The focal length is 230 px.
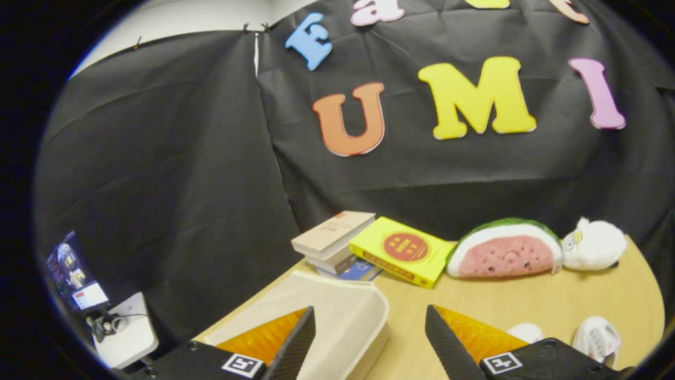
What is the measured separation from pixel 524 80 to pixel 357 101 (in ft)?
2.044

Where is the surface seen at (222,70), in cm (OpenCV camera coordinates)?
(-64.0, -72.4, 92.1)

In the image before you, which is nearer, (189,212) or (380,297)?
(380,297)

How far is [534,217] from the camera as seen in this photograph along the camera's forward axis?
0.540m

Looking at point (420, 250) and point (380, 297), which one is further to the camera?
point (420, 250)

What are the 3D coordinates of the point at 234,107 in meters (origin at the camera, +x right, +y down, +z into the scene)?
(-0.531, -0.478, 1.000)

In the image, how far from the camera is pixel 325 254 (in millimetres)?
618

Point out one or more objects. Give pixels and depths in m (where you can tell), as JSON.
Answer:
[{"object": "small screen", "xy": [73, 274]}, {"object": "white plush toy", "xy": [594, 243]}, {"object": "wooden table", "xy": [554, 295], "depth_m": 0.265}, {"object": "yellow book", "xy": [400, 250], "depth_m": 0.565}, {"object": "watermelon plush", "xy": [505, 250], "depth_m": 0.395}, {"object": "cream-coloured storage box", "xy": [341, 331], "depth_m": 0.257}]

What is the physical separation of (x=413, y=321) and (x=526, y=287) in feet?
0.923

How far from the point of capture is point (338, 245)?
2.126ft

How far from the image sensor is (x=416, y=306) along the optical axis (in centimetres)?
42.8

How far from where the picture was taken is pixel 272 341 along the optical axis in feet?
0.299

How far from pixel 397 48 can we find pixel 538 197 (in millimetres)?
774

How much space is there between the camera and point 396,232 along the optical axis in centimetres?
63.0

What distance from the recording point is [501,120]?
548 millimetres

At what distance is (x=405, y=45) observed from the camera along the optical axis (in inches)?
25.53

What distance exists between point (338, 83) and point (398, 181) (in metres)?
0.529

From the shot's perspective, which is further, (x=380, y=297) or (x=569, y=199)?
(x=569, y=199)
